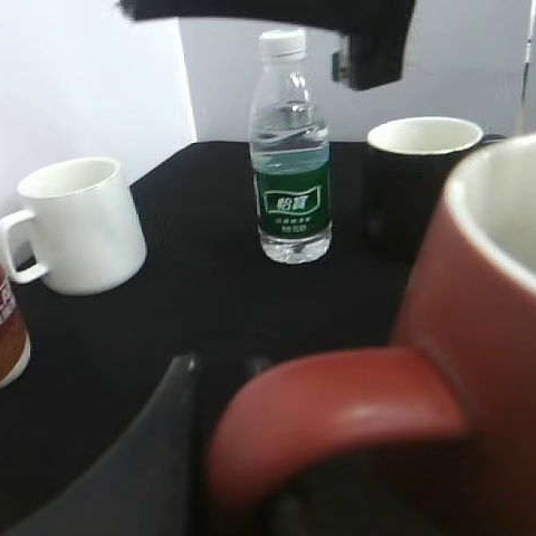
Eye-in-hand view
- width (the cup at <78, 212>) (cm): 11.0
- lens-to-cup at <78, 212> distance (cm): 41.8
